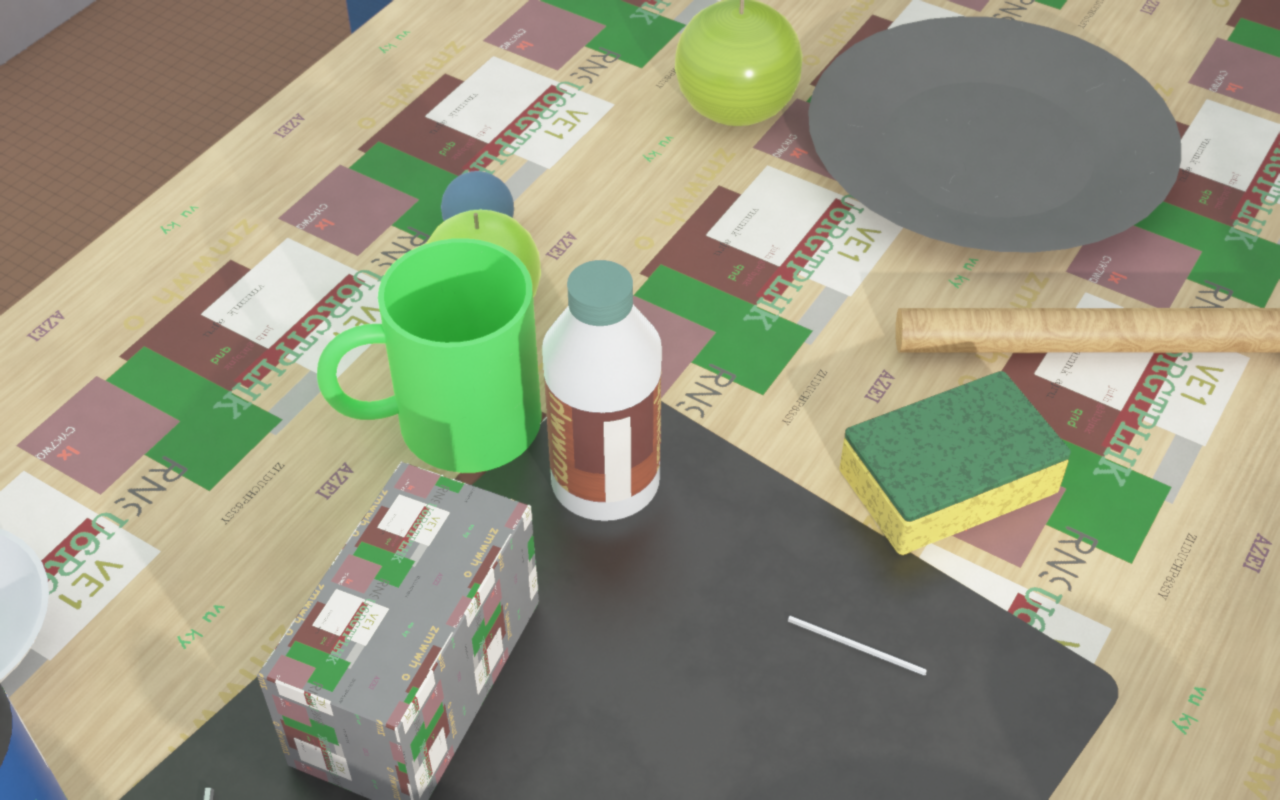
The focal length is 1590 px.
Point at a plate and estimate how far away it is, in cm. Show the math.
Pixel: (995, 134)
Endpoints: (809, 107), (1181, 160)
Size in pixels = √((1181 − 809)² + (160 − 107)²) = 376 px
Real size ≈ 22.8 cm
Depth = focal length × real size / size in pixels = 1590 × 22.8 / 376 = 96.4 cm
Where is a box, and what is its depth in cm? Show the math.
Pixel: (403, 636)
Endpoints: (320, 778), (481, 489)
Size in pixels = √((481 − 320)² + (778 − 489)²) = 331 px
Real size ≈ 14.6 cm
Depth = focal length × real size / size in pixels = 1590 × 14.6 / 331 = 70.1 cm
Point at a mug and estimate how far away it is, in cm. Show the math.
Pixel: (451, 383)
Endpoints: (403, 438), (510, 252)
Size in pixels = √((510 − 403)² + (438 − 252)²) = 215 px
Real size ≈ 11.3 cm
Depth = focal length × real size / size in pixels = 1590 × 11.3 / 215 = 83.6 cm
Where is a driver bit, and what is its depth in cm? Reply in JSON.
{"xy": [857, 645], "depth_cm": 75.5}
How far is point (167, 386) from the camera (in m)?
0.87
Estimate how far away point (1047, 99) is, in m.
1.03
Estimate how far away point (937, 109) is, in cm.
102.0
